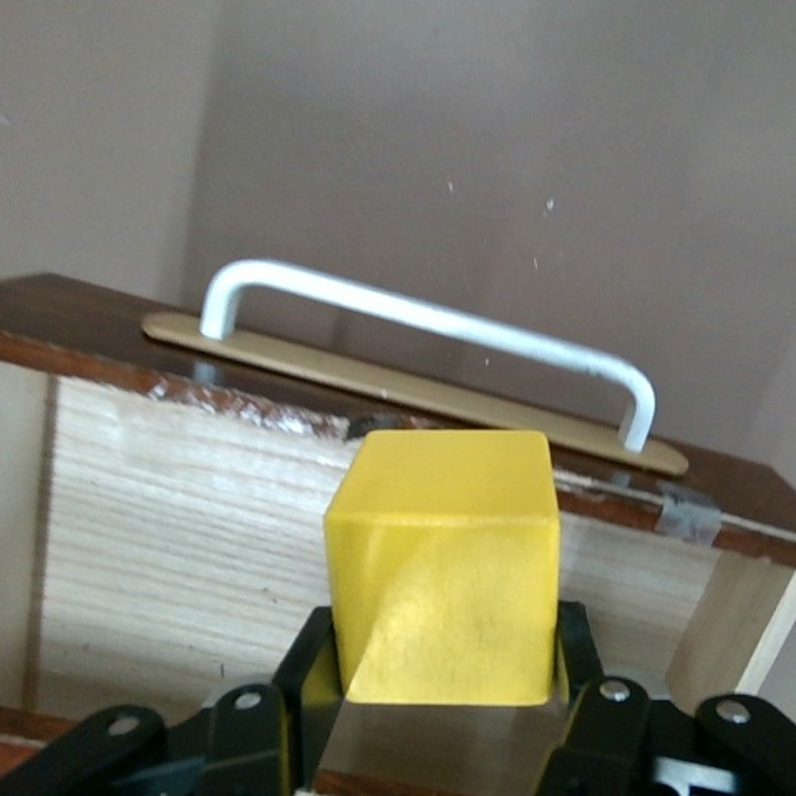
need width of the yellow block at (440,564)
Best guess: 4.9 centimeters.

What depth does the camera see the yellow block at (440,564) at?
Around 13.3 centimeters.

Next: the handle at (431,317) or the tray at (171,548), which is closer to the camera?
The handle is the nearer one.

